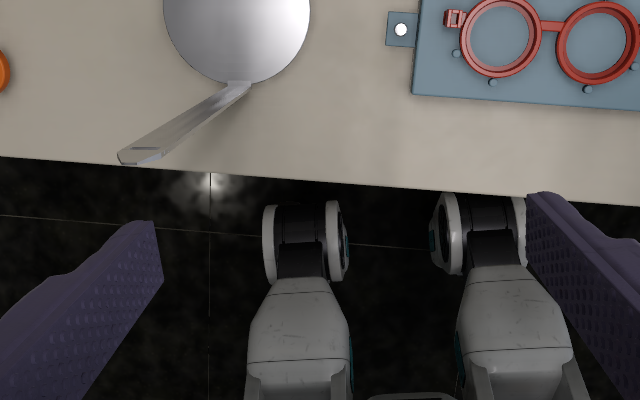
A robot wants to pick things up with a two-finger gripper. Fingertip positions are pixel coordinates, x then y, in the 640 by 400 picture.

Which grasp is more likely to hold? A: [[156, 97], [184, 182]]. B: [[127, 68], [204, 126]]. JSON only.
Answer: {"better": "A", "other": "slips"}

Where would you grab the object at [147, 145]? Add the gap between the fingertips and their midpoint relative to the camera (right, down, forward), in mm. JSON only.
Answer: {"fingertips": [[152, 114], [156, 172]], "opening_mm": 26, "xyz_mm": [-71, -24, 255]}

